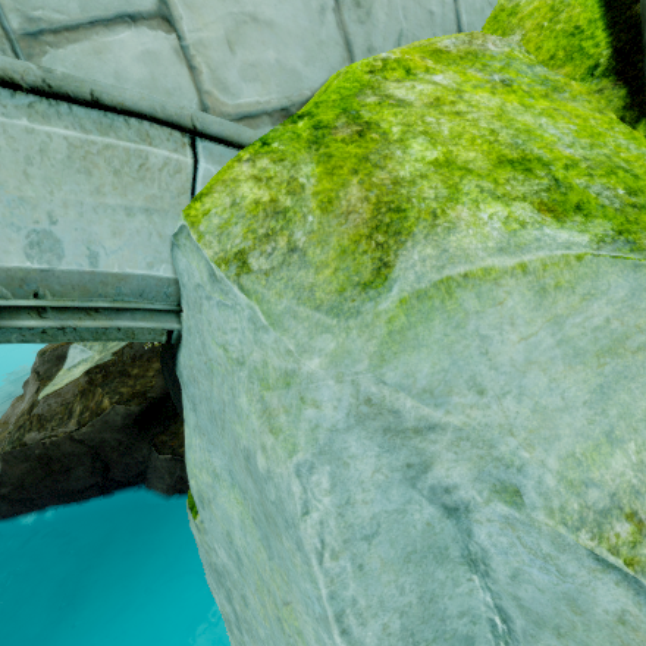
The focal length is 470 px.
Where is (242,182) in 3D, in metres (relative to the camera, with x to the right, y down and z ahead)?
(-0.28, -0.48, 1.69)

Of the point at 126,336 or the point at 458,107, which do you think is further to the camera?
the point at 126,336

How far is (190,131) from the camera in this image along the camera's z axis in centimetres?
192

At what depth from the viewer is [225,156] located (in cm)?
201

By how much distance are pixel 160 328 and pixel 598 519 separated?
171cm

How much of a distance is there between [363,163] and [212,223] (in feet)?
1.79

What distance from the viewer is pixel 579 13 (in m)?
2.51

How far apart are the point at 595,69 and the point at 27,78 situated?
228 centimetres

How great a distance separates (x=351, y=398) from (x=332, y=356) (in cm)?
14

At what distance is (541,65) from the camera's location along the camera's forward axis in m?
2.20

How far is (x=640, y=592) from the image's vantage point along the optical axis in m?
1.11

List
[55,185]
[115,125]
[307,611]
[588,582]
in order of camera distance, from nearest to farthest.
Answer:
[588,582]
[307,611]
[55,185]
[115,125]

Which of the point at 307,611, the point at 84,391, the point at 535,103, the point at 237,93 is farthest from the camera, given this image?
the point at 84,391

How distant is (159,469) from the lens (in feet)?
22.3

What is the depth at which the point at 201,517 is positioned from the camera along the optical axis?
288 cm

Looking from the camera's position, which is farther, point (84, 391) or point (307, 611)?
point (84, 391)

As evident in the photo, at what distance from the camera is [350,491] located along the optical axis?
138 cm

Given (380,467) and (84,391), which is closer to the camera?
(380,467)

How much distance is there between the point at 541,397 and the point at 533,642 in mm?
827

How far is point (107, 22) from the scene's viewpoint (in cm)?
182

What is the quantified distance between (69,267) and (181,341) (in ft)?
1.89

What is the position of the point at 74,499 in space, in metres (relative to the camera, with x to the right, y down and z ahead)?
(-4.04, 2.90, 7.42)

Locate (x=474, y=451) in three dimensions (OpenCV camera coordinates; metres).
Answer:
(0.45, 0.38, 1.34)
